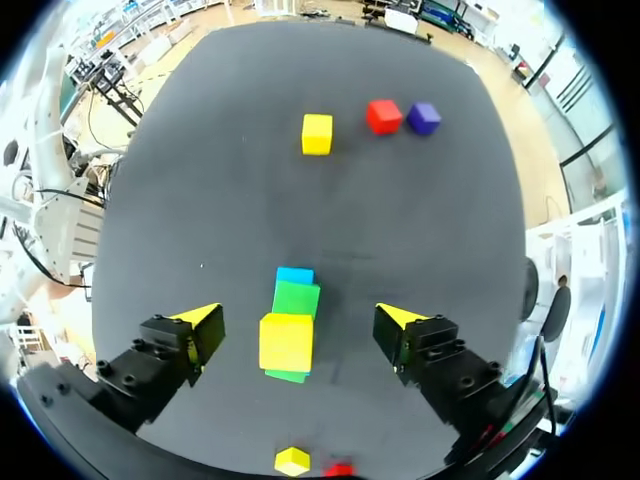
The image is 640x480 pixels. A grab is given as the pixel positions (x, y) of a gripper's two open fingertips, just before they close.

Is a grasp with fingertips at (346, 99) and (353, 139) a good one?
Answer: No

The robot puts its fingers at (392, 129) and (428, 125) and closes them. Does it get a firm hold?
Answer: No

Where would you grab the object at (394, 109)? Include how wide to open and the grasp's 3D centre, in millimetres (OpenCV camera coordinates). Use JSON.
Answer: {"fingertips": [[355, 106], [408, 136]], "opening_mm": 75, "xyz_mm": [95, -139, 223]}

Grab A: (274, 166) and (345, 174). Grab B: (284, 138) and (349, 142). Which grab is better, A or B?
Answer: B

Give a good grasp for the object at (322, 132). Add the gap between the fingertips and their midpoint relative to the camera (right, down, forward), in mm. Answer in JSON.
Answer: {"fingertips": [[294, 137], [339, 142]], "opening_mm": 51, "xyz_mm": [13, -103, 219]}

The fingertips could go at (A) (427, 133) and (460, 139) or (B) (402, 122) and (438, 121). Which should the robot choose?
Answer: B

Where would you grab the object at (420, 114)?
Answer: [[398, 103], [441, 144]]

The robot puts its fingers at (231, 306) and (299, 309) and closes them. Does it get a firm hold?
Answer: No

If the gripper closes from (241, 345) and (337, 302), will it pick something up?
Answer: Yes

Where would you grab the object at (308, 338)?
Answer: [[254, 330], [328, 333]]

